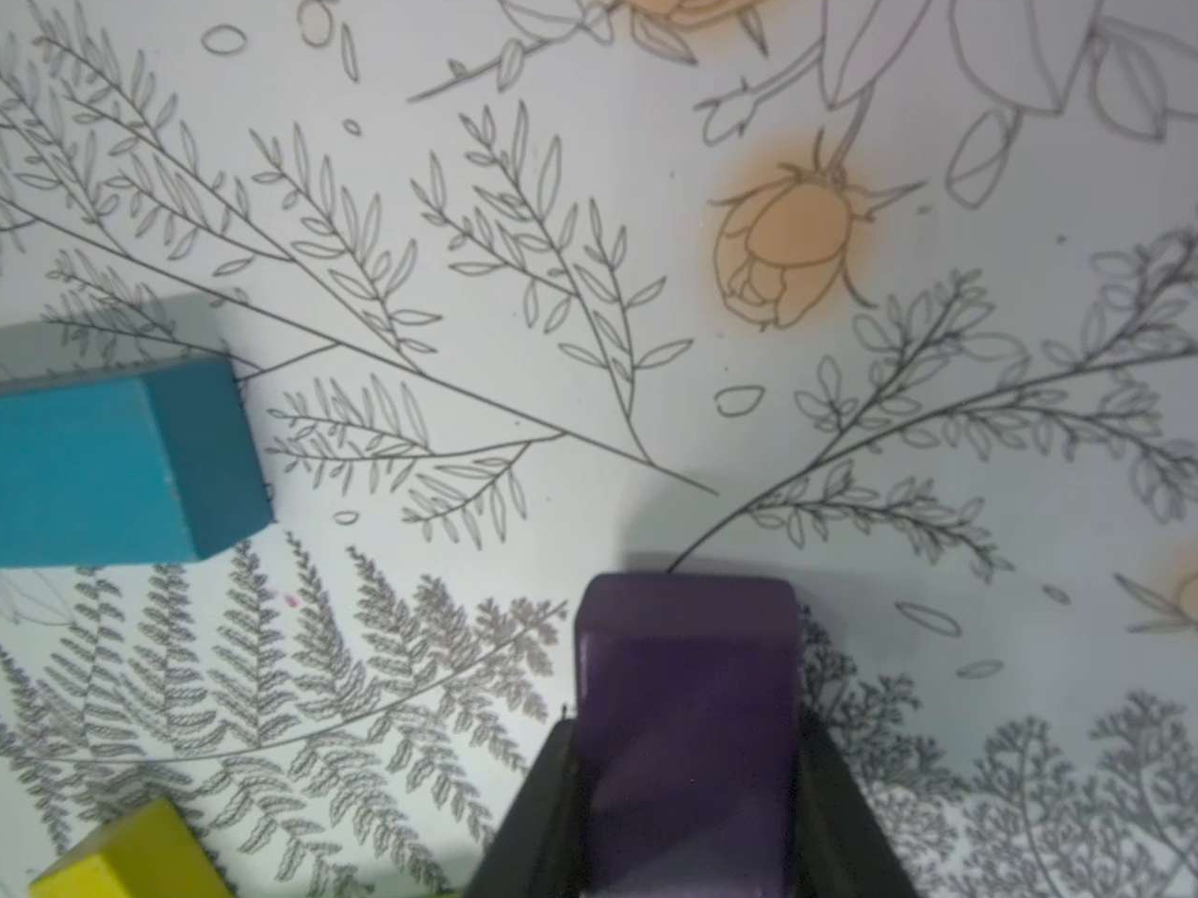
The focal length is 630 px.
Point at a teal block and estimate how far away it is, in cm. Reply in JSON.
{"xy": [87, 470], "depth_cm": 10.0}
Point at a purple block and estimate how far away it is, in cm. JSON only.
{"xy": [683, 643], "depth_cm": 7.8}
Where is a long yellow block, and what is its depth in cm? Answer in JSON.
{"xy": [131, 894], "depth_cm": 12.5}
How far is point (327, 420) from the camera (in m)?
0.10
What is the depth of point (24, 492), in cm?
10.5
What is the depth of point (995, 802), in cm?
9.1
